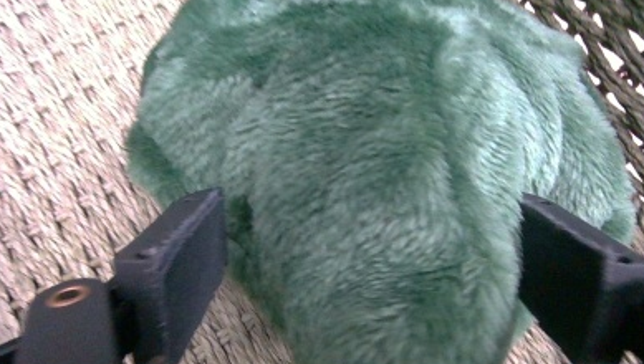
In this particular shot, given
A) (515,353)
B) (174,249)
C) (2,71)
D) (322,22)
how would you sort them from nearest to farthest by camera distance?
1. (174,249)
2. (322,22)
3. (515,353)
4. (2,71)

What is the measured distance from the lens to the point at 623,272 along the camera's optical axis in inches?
2.45

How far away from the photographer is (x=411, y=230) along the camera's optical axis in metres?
0.07

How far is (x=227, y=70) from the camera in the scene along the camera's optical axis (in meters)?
0.09

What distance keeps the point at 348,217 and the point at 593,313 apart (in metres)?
0.05

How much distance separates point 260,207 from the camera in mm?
87

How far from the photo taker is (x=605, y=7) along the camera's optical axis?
0.382ft

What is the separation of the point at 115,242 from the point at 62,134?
0.184ft

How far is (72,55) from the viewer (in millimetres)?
170

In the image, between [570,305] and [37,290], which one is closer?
[570,305]

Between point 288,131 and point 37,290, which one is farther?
point 37,290

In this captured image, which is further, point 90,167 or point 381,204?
point 90,167

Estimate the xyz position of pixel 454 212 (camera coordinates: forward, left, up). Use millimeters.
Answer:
(75, -28, -6)

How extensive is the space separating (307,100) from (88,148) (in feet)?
0.40

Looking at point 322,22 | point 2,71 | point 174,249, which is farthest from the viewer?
point 2,71

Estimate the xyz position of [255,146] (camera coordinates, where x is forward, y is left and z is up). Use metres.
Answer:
(0.088, 0.016, 0.009)

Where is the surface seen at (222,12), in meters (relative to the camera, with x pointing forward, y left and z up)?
(0.096, 0.026, 0.045)

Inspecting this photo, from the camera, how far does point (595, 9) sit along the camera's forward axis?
4.71 inches

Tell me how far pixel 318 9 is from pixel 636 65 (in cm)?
10.9

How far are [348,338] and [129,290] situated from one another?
0.04 m

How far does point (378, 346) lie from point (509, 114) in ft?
0.19

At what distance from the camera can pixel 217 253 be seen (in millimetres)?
88

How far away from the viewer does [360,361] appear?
0.07 metres
